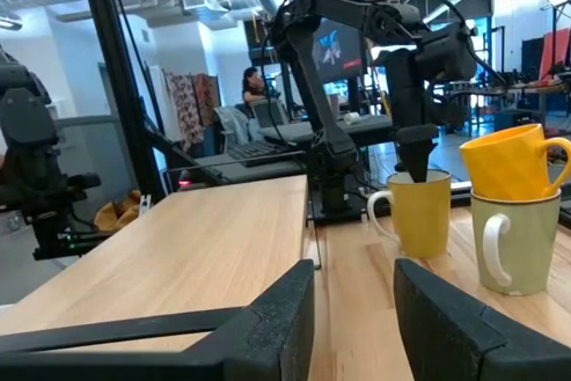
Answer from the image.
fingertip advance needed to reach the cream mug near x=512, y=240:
11.1 inches.
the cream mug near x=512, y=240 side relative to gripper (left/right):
Right.
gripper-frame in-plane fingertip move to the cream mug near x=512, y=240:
7.9 inches to the right, then 4.9 inches down.
